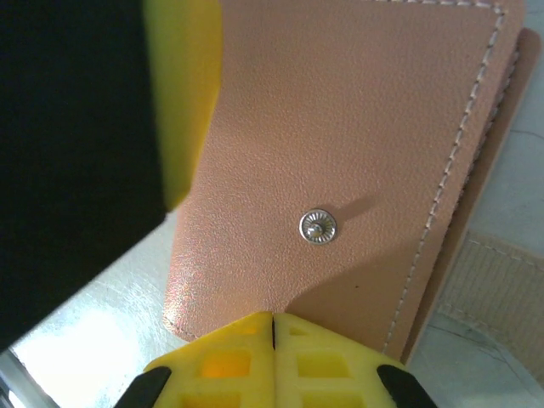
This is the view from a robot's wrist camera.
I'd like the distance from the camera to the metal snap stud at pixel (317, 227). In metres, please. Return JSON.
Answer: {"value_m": 0.086}
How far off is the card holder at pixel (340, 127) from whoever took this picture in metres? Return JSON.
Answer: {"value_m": 0.080}
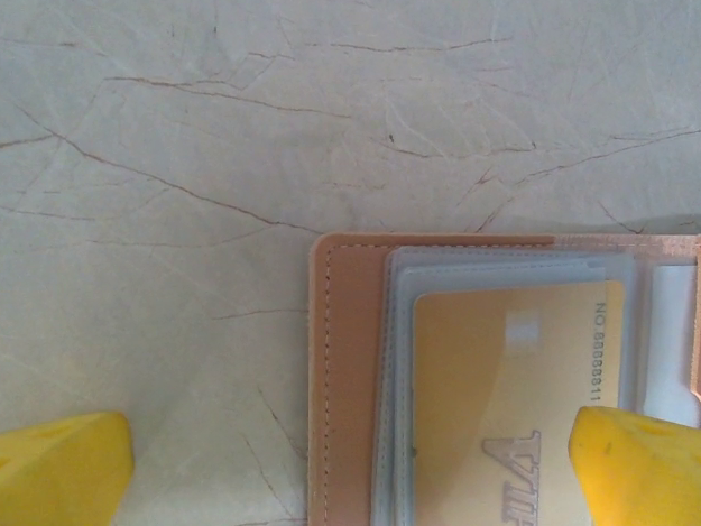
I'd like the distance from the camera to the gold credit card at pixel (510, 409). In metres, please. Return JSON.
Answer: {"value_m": 0.100}
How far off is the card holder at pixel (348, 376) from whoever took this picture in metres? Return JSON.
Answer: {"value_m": 0.099}
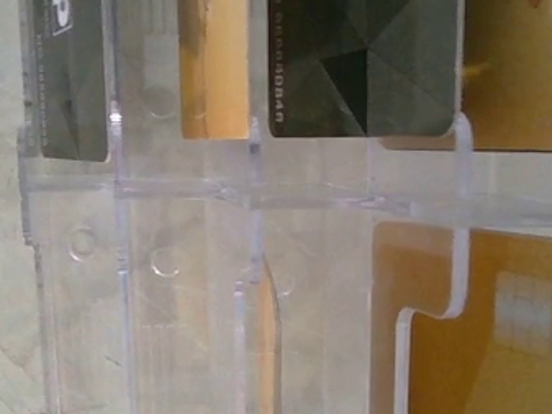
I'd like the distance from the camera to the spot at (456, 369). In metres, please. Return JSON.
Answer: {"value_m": 0.097}
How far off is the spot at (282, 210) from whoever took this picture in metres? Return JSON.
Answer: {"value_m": 0.174}
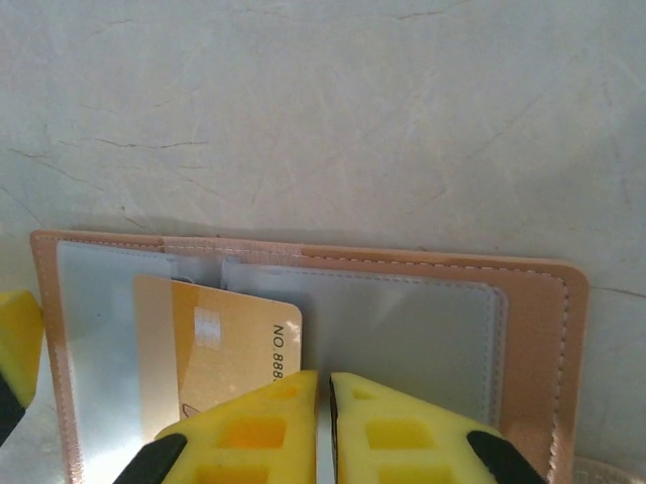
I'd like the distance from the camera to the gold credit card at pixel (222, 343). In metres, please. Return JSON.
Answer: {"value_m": 0.110}
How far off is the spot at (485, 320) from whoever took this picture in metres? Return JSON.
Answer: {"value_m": 0.084}
